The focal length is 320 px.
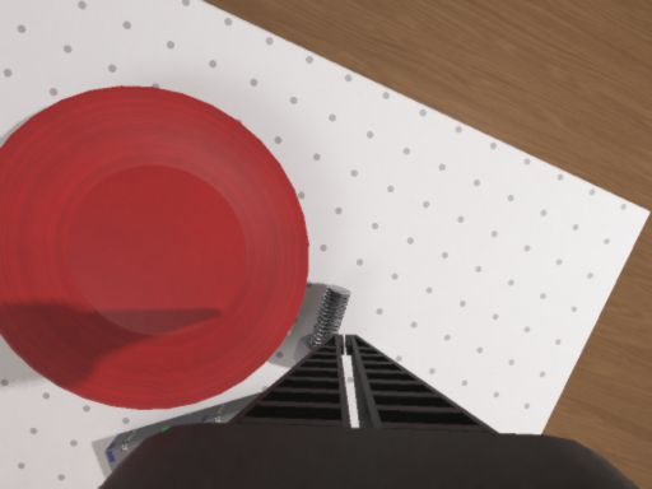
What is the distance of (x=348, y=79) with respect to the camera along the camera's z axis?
24.2 cm

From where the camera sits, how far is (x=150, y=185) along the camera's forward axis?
236 millimetres

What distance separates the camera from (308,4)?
88.9 centimetres

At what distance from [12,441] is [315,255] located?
28.1 centimetres

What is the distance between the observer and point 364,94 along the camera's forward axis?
24.4cm

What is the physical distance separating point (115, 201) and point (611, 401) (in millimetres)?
1536

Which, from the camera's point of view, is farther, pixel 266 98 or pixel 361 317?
pixel 361 317

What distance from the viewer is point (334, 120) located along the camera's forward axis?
0.802 ft

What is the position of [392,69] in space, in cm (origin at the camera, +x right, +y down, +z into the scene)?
(19.3, -50.5, 92.5)

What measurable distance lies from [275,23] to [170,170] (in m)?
0.859

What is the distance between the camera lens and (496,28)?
0.933 metres

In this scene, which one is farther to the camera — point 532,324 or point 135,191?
point 532,324

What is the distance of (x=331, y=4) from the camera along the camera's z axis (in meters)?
0.894

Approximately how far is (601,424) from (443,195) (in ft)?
4.515

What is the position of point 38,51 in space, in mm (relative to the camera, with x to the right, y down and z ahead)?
(-201, -135, 225)

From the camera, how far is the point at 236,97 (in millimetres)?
237
